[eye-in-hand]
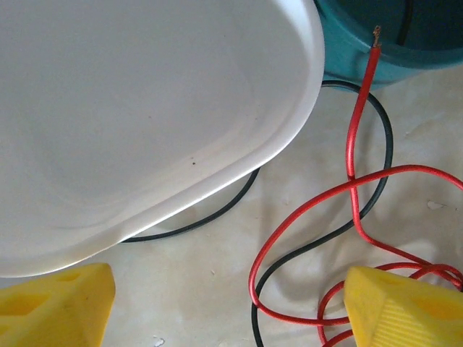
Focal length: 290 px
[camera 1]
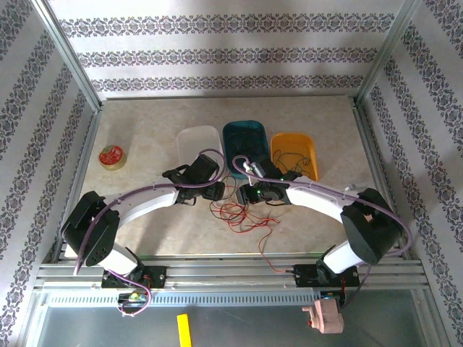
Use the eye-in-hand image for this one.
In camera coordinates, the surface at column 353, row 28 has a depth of 11 centimeters.
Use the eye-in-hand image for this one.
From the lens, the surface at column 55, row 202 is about 16 centimeters away.
